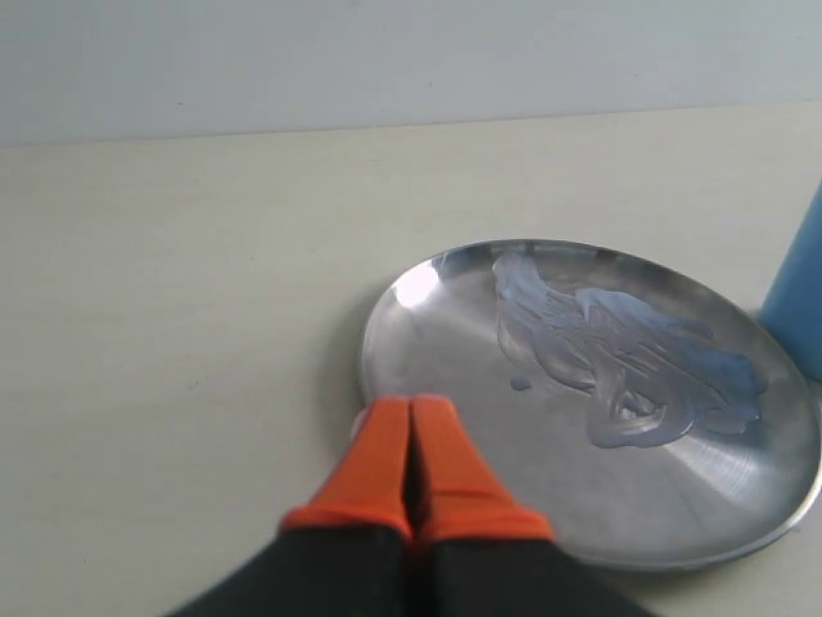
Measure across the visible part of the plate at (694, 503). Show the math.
Actual size ≈ 25.4 cm
Edges: (425, 259), (788, 530)
Apparent size = √((788 − 425)² + (530 − 259)²) = 453 px
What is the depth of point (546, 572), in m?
0.067
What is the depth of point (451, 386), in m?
0.362
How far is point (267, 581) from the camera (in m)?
0.063
